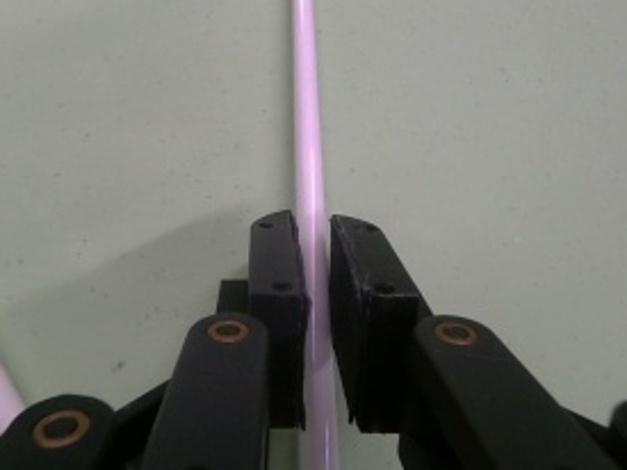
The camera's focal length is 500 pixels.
Where in the image do you see a thin white chopstick, and how far from the camera (in millimetres)?
Answer:
[304, 112], 128 millimetres
Looking at this photo, what's the depth of the point at [438, 420]?
Answer:
64 millimetres
